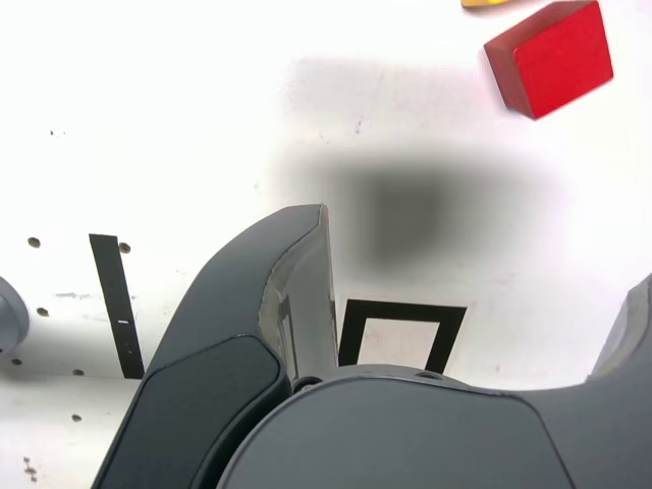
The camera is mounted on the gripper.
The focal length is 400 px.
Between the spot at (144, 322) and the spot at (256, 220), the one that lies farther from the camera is the spot at (144, 322).
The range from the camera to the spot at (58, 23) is 21 centimetres.
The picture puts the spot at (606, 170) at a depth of 26 centimetres.
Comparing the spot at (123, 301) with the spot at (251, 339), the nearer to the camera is the spot at (251, 339).
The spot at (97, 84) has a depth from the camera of 23 centimetres.
